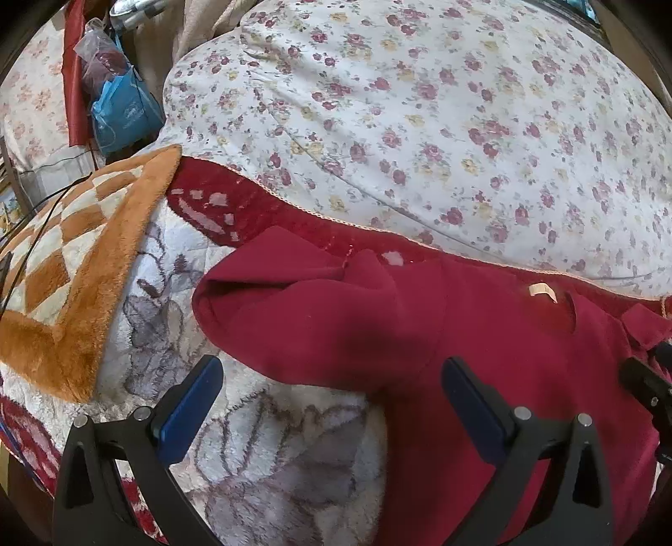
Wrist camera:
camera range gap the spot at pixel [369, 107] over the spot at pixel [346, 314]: 14.6 centimetres
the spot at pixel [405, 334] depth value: 18.2 centimetres
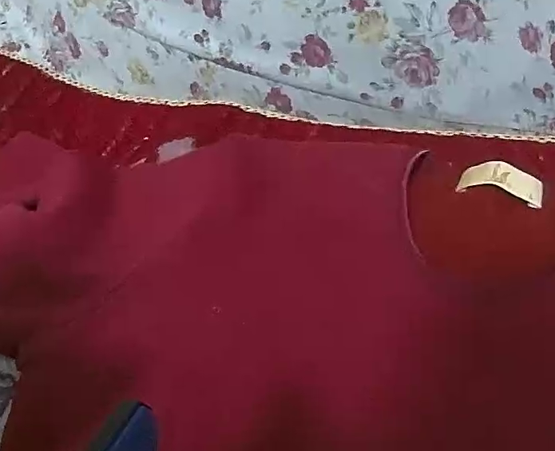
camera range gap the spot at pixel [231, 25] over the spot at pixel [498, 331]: 18.2 centimetres
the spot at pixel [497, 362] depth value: 17.0 centimetres
